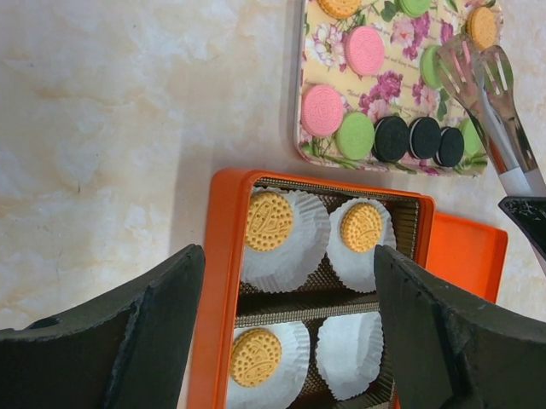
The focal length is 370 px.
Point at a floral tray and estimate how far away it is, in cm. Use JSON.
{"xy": [393, 93], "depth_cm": 37.6}
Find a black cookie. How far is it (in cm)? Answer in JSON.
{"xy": [391, 146], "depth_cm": 36.8}
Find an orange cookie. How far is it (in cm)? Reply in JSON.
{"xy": [481, 20], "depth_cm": 43.3}
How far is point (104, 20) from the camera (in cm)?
23.3
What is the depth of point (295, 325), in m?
0.330
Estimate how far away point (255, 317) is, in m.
0.268
